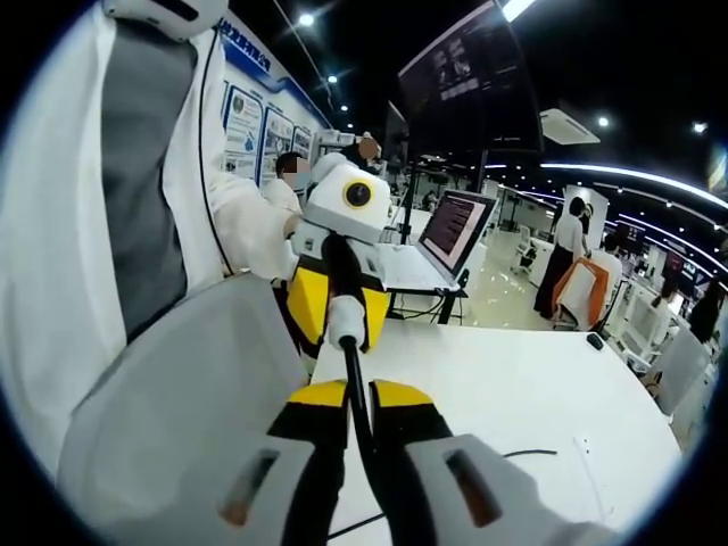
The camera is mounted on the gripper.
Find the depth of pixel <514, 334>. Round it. 66 centimeters
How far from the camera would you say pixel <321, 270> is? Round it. 18 centimeters
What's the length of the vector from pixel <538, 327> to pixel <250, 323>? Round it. 289 centimeters
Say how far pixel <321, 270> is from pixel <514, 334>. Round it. 74 centimeters
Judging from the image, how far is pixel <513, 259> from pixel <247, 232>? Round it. 488 centimeters
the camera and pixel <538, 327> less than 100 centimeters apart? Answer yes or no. no
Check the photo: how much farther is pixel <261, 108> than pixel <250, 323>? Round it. 157 centimeters
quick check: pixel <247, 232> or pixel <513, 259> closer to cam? pixel <247, 232>
